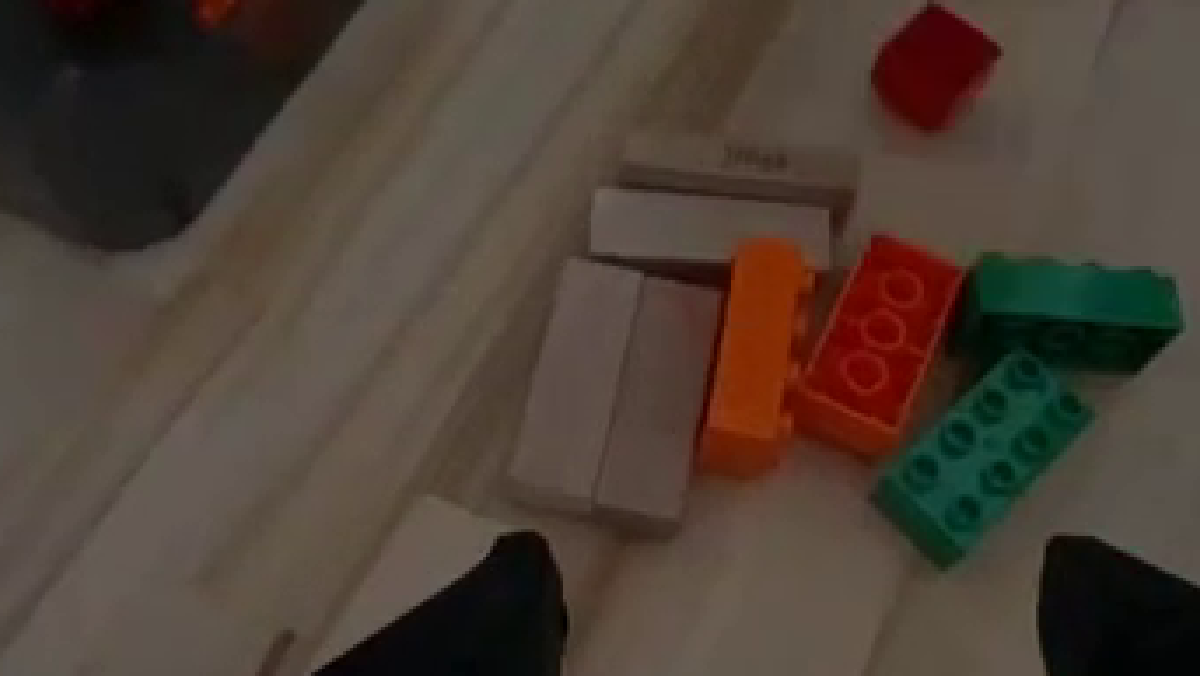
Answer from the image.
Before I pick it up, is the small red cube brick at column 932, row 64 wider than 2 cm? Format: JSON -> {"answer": true}
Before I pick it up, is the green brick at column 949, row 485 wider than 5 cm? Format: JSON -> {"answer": false}
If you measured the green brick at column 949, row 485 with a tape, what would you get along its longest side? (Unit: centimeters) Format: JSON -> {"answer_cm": 6.5}
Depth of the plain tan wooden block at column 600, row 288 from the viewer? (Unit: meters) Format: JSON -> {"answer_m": 0.341}
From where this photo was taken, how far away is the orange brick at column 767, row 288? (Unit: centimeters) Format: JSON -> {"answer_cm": 32.8}
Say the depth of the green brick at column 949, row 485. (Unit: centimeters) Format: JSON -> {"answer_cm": 32.2}
